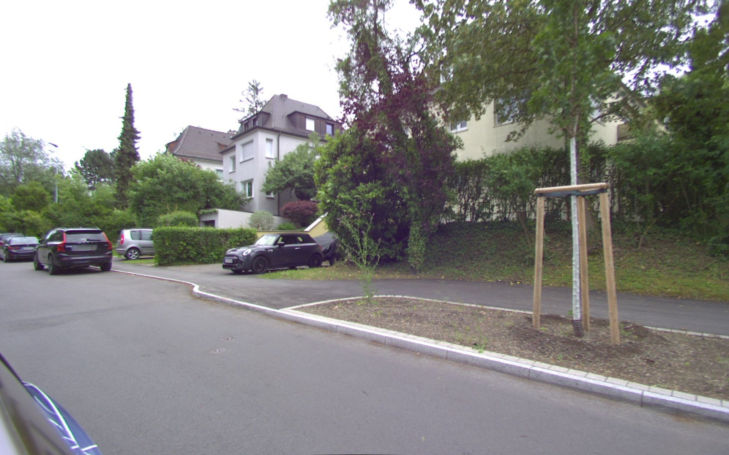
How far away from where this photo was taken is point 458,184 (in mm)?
14072

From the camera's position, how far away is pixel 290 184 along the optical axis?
84.3 ft

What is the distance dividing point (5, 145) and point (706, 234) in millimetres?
57049

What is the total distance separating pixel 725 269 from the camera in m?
7.47

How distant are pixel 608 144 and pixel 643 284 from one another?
3414 millimetres

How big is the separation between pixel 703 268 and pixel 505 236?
4709 millimetres

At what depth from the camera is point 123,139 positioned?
40.6 m

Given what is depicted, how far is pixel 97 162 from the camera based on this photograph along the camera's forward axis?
67721mm

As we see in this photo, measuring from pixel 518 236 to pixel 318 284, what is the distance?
6.23 meters

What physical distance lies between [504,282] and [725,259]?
430cm

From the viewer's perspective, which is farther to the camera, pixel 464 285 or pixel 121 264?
pixel 121 264

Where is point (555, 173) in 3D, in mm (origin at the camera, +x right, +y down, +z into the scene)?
(6018, -1582, 11608)

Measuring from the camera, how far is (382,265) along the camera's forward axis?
41.2 ft

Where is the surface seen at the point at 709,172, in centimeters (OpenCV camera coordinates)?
(822, -122, 887)

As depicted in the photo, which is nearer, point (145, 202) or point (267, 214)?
point (267, 214)

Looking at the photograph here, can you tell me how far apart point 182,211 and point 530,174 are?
827 inches

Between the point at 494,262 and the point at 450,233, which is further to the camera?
the point at 450,233

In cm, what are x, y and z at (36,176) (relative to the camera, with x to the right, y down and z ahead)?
(-3413, -509, 4008)

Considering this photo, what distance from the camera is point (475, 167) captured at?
13.3 meters

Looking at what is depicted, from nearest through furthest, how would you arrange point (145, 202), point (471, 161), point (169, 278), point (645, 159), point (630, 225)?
point (645, 159)
point (630, 225)
point (169, 278)
point (471, 161)
point (145, 202)

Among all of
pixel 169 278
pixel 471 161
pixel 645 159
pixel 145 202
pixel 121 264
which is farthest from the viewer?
pixel 145 202

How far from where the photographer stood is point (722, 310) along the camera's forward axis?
234 inches

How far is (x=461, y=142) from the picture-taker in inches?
481
